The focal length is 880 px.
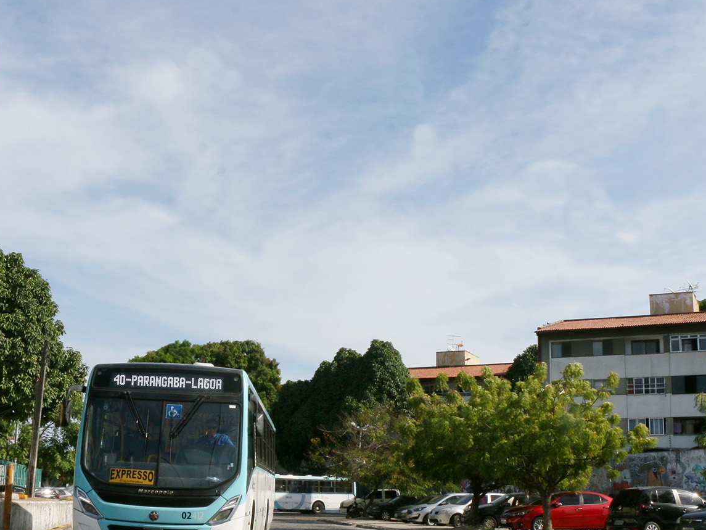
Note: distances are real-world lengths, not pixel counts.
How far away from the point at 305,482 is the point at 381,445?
5056 millimetres

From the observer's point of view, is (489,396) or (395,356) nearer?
(489,396)

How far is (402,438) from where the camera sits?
41234 mm

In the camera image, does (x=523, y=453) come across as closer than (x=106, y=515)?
No

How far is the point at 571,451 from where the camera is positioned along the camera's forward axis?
23478 mm

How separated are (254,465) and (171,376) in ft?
6.26

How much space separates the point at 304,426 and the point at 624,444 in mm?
34977

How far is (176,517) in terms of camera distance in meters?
11.8

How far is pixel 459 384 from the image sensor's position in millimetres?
26993

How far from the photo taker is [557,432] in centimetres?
2340

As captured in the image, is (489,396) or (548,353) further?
(548,353)

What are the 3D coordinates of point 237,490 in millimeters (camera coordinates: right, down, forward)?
(-1602, 3120, 12240)

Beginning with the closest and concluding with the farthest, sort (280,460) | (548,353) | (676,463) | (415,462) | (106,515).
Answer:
(106,515) < (415,462) < (676,463) < (548,353) < (280,460)

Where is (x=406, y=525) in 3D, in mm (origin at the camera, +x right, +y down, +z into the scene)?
(2106, 10339, 35377)

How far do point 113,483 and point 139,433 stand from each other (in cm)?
75

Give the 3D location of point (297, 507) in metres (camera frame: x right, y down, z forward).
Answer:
(-3.00, 13.01, 47.61)

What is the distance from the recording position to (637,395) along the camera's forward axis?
47249mm

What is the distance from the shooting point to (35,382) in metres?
35.1

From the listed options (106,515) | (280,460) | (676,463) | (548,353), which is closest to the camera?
(106,515)

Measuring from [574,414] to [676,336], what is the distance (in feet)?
84.9

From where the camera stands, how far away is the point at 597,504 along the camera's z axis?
1139 inches

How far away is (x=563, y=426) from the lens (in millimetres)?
23330

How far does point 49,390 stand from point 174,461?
85.8 feet
